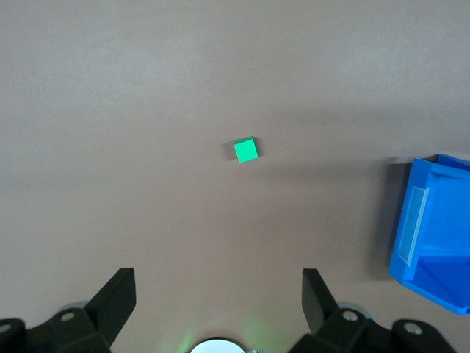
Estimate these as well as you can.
Determine the left-right offset of the green cube from the fingertips. Give it in centimeters. Use signs: + is right. +2.5
For the gripper to line up with the green cube, what vertical move in the end effector's frame is needed, in centimeters? Positive means up. +8.6
How far from the camera would you say the green cube is, in centimeters? 51.3
